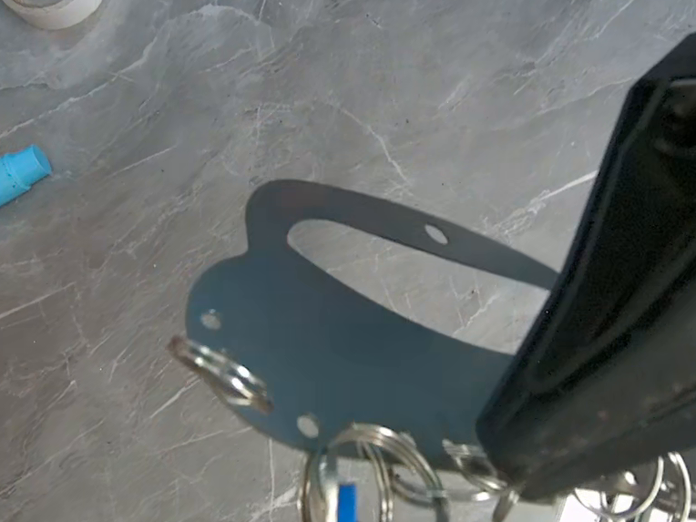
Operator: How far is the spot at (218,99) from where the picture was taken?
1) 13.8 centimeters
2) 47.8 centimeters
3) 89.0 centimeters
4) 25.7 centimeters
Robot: 2)
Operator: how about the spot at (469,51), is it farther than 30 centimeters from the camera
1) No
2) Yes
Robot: 2)
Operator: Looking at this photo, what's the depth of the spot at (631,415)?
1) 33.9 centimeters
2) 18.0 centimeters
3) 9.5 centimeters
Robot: 3)
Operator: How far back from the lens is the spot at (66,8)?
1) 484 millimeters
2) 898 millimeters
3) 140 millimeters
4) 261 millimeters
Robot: 1)
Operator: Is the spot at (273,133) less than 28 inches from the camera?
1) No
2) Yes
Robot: 2)
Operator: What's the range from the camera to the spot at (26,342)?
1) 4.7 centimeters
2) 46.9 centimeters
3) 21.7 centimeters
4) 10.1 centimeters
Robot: 2)
